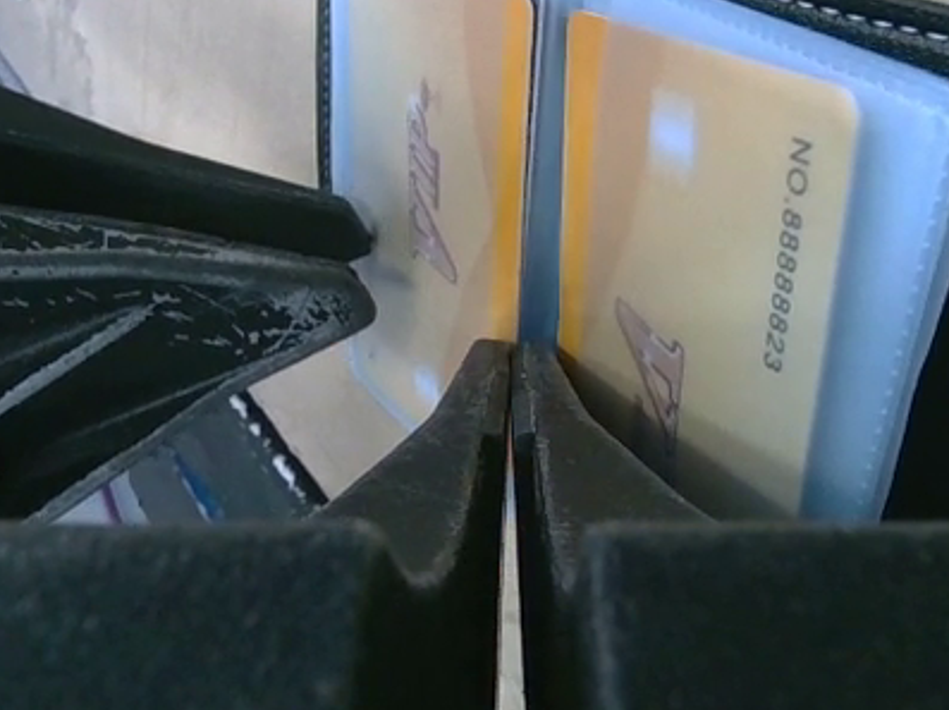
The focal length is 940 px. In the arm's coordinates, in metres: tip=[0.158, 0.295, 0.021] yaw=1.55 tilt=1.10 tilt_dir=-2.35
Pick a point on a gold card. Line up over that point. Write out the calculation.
Gold card: pixel (706, 185)
Spot straight below the gripper: (570, 344)
Error right in the image ≈ 0.043 m
Error up in the image ≈ 0.034 m
Image right, in the arm's axes = (cos(yaw), sin(yaw)) = (cos(1.55), sin(1.55)) = (0.021, 1.000)
Image up, in the arm's axes = (-sin(yaw), cos(yaw)) = (-1.000, 0.021)
Move = error right * image right + error up * image up = 0.043 * (0.021, 1.000) + 0.034 * (-1.000, 0.021) = (-0.033, 0.044) m
Goal = tip + move = (0.158, 0.295) + (-0.033, 0.044) = (0.125, 0.339) m
Length of the move = sqrt((-0.033)^2 + 0.044^2) = 0.055 m
Already lined up (within 0.02 m)? 0.055 >= 0.02, so no
